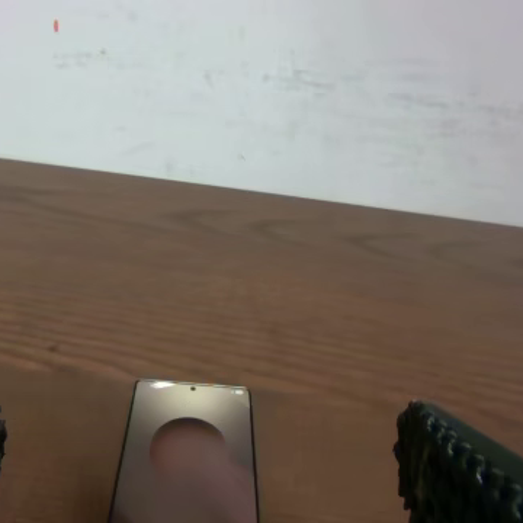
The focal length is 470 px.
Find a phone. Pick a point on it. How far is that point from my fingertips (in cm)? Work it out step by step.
Where the fingertips would meet: pixel (201, 428), depth ≈ 9.5 cm
Phone: pixel (188, 465), depth ≈ 26.8 cm
Forward = object depth - fingertip depth = 26.8 - 9.5 = 17.3 cm
Right of the fingertips ≈ -0.9 cm
Down from the fingertips ≈ 8.2 cm
Total distance = sqrt(forward^2 + right^2 + down^2) = sqrt(17.3^2 + (-0.9)^2 + 8.2^2) = 19.2 cm
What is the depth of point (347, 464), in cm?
28.2
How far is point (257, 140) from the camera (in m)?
0.58
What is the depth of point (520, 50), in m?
0.52
